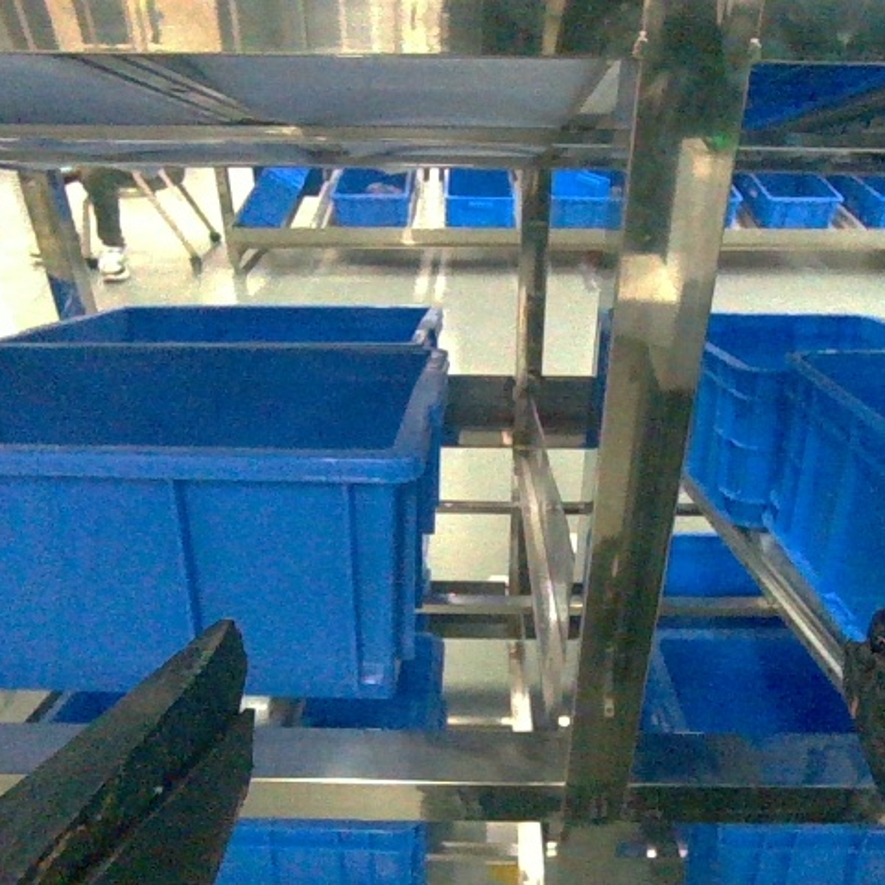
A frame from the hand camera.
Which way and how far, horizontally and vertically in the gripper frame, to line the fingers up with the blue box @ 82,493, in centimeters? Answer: You'd move 24.3 centimetres left and 16.5 centimetres down.
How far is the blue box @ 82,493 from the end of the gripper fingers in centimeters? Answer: About 41.1 centimetres from the blue box @ 82,493.
